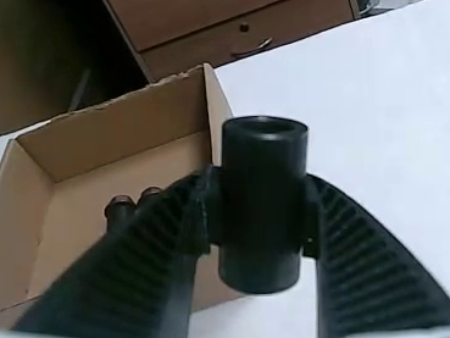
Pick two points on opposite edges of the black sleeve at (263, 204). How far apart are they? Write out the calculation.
Actual size ~ 2.1 cm
Edges: (222, 203), (307, 207)
Size in pixels = sqrt((307 - 222)**2 + (207 - 203)**2) = 85 px
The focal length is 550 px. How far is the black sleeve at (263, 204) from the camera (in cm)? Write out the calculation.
Distance from the camera = focal length * actual size / size in pixels = 550 * 2.1 / 85 = 13.6 cm
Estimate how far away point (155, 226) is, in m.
0.11
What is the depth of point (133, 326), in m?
0.08
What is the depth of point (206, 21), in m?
1.02
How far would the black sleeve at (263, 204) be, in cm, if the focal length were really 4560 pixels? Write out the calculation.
Distance from the camera = focal length * actual size / size in pixels = 4560 * 2.1 / 85 = 112.7 cm
